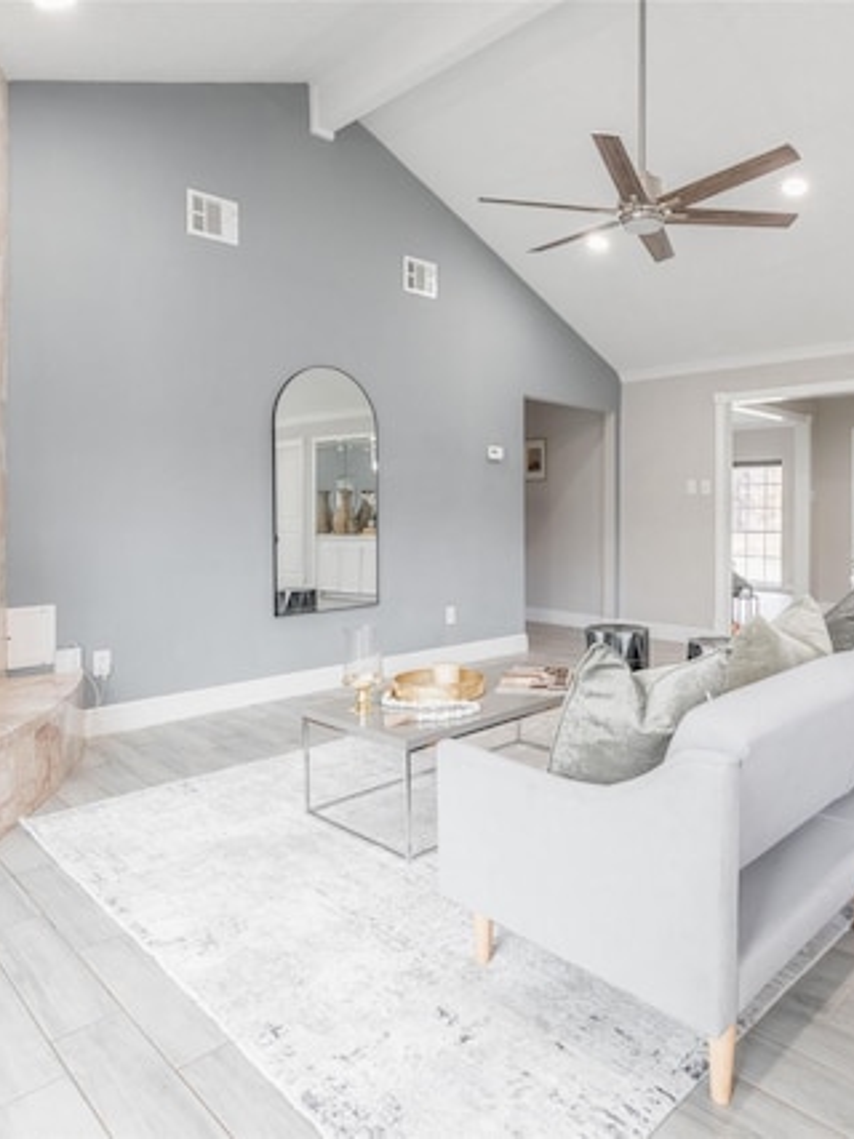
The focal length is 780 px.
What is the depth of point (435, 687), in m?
3.066
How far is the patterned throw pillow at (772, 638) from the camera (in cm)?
206.4
